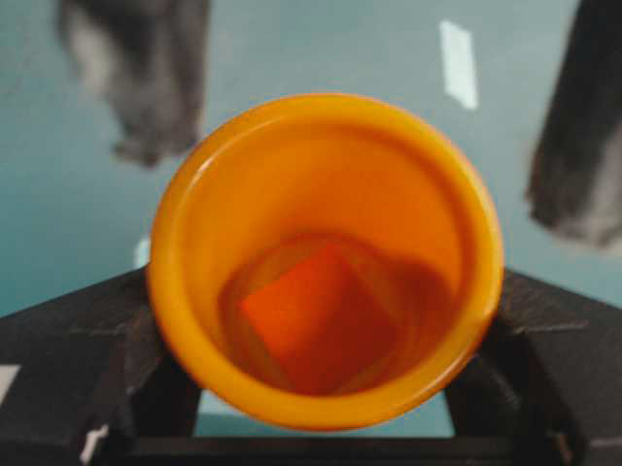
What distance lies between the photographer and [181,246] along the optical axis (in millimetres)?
101

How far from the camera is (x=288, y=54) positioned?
0.822 ft

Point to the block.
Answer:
(316,315)

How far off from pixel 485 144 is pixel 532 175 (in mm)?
21

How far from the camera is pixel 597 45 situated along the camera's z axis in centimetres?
26.2

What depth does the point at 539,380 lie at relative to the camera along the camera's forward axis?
3.36 inches

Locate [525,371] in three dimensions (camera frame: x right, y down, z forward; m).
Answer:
(0.033, 0.021, 0.090)

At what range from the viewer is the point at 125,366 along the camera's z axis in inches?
3.62

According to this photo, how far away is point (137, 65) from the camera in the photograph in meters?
0.245

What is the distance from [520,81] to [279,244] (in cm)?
16.1

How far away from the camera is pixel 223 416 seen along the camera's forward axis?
0.655 feet

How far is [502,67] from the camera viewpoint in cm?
25.5

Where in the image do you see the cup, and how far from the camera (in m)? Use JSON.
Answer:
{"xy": [326, 256], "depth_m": 0.131}

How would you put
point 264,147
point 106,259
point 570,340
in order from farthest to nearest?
1. point 106,259
2. point 264,147
3. point 570,340

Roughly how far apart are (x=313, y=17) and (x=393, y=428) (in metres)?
0.165

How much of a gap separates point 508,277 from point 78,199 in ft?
0.543

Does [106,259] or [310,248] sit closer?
[310,248]

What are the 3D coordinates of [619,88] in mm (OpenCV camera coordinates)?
(133, -58, 255)

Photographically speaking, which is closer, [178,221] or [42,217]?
[178,221]
